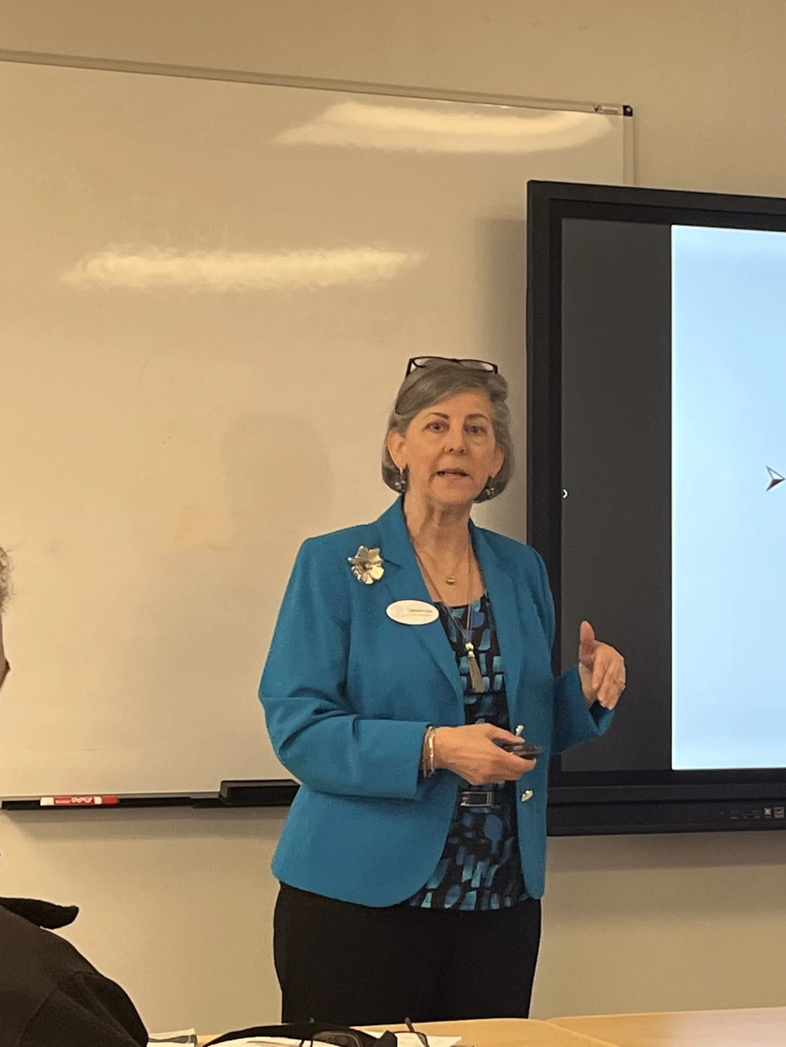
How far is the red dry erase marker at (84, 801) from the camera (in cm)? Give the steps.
Edge pixels: (39, 801), (119, 800)
True span parallel to the image plane ≈ 16.0 cm
Span in pixels = √((119 − 39)² + (801 − 800)²) = 80 px
Focal length ≈ 1620 px
Distance from the camera = focal length × true span ÷ span in pixels = 1620 × 16.0 ÷ 80 = 324.0 cm
